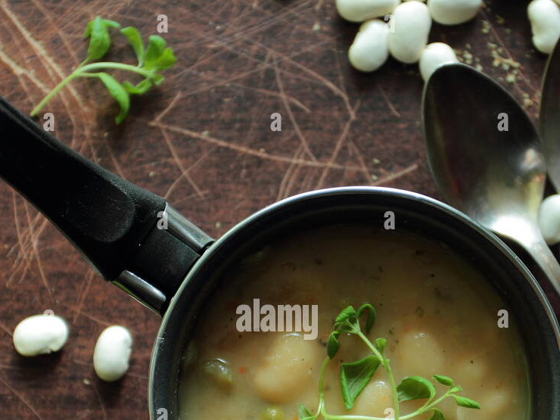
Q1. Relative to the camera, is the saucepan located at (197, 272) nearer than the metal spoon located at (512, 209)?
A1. Yes.

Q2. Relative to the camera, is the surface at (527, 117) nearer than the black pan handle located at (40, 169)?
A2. No.

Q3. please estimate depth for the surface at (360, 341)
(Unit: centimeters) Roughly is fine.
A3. I'd estimate 41 cm.

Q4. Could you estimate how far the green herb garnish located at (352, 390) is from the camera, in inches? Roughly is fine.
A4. Depth: 16 in.

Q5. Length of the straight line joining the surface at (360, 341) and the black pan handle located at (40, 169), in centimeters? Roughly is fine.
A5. That's roughly 11 cm.

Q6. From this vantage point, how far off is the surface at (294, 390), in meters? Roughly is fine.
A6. Close to 0.41 m.

